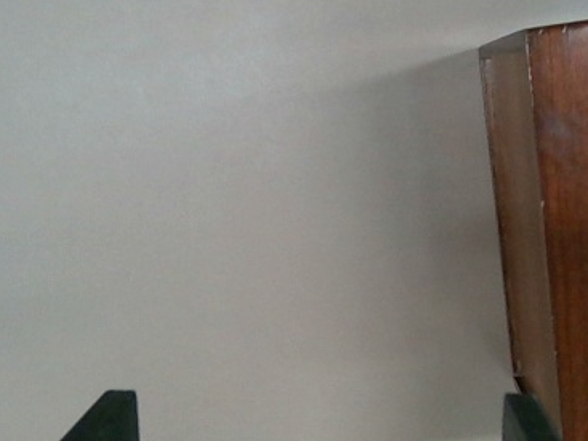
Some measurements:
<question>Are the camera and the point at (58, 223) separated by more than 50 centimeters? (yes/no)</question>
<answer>yes</answer>
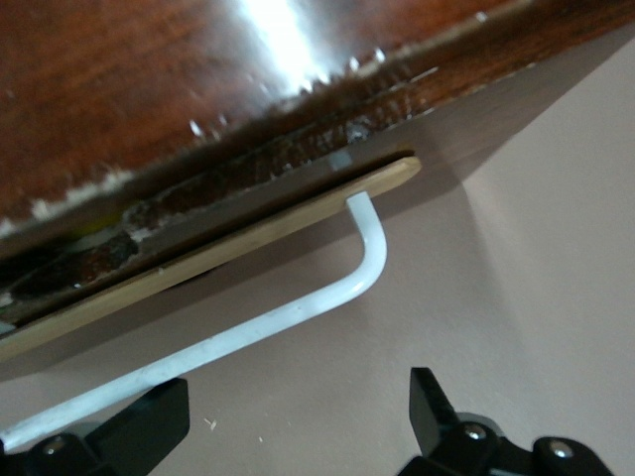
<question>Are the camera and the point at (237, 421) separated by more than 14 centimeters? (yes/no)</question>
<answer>yes</answer>
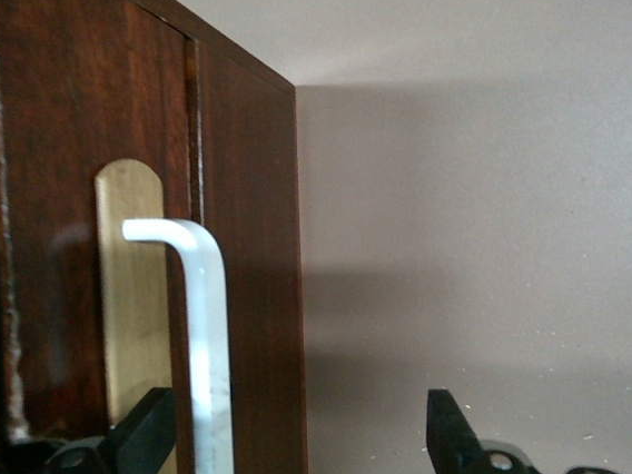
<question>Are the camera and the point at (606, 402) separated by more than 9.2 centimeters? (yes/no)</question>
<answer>yes</answer>
